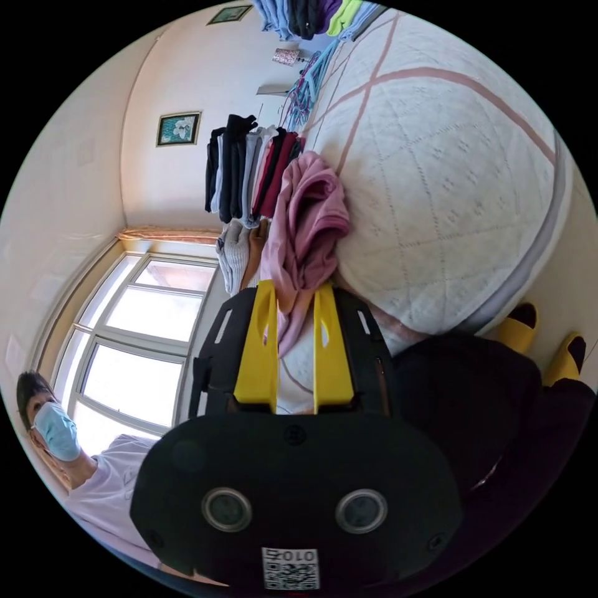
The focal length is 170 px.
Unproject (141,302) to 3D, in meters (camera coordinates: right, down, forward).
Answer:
(-1.848, -0.053, 1.551)

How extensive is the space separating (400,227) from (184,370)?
1.501 metres

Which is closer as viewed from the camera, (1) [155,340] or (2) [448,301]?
(2) [448,301]

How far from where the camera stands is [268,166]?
1.449 feet

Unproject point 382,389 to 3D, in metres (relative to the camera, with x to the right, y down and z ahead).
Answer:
(0.034, 0.034, 0.062)

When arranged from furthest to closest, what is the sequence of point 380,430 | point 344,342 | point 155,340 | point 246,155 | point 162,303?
point 162,303
point 155,340
point 246,155
point 344,342
point 380,430

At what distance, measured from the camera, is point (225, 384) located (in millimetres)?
63

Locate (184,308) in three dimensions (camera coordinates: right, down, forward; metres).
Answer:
(-1.269, 0.018, 1.704)

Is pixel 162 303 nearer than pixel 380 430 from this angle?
No

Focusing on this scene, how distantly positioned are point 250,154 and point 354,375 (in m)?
0.590

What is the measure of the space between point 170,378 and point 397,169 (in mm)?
1802

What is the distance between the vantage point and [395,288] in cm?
11.2

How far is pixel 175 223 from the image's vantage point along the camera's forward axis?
193.1 centimetres

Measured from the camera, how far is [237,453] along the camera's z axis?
3.9cm

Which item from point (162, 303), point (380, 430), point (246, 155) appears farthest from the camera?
point (162, 303)

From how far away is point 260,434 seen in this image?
0.147 feet

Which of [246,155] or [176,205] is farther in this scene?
[176,205]

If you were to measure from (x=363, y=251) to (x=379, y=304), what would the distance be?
42 millimetres

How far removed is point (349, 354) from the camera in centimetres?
7.5

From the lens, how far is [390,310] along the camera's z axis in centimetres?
12.3

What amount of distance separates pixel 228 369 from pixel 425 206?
13.4 cm

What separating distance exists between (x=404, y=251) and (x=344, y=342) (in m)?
0.072

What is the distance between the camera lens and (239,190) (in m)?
0.483
